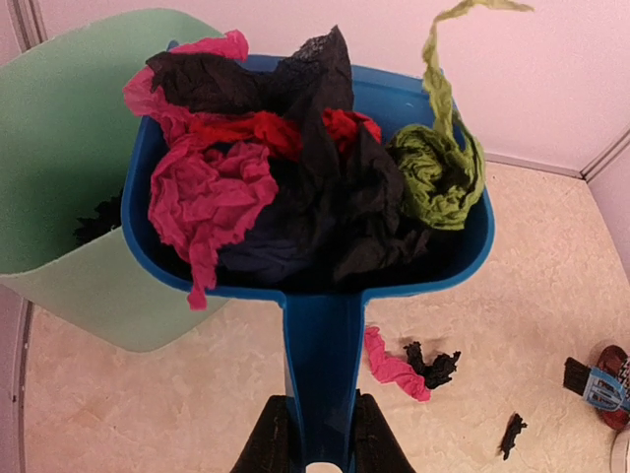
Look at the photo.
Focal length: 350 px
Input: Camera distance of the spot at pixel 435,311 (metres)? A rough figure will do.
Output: 0.44 metres, roughly.
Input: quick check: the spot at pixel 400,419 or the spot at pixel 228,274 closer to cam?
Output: It looks like the spot at pixel 228,274 is nearer.
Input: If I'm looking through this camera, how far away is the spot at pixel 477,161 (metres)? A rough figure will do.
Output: Depth: 0.11 metres.
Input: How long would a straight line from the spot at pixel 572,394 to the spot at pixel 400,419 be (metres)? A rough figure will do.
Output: I'd say 0.32 metres.
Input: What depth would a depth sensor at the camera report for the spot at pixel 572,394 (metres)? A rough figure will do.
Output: Looks like 0.41 metres.
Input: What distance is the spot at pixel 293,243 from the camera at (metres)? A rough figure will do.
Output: Close to 0.09 metres.
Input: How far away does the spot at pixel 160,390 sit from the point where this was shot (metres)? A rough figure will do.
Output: Approximately 0.32 metres.
